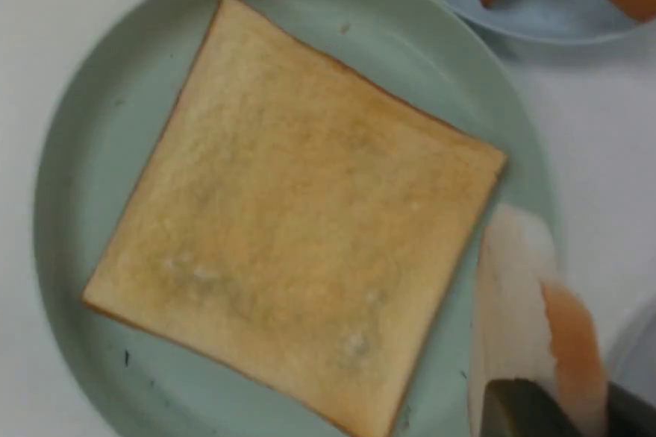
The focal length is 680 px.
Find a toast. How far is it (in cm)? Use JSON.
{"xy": [313, 189], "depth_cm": 23.4}
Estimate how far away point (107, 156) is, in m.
0.24
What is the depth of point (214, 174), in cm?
22.8
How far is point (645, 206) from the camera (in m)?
0.29
